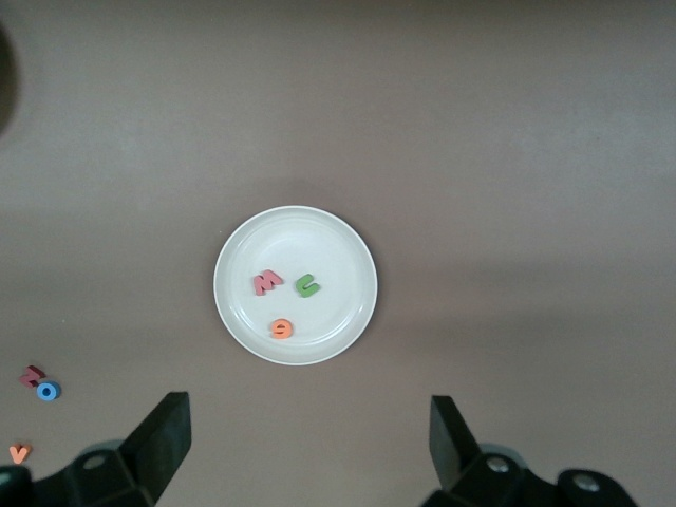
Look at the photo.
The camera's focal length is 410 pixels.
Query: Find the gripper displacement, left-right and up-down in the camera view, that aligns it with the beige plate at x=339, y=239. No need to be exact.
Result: 1 cm right, then 4 cm up
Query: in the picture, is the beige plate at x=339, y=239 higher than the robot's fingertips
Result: yes
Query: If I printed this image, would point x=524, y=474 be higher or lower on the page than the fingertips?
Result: lower
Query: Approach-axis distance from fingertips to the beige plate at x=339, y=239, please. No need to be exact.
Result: 34 cm
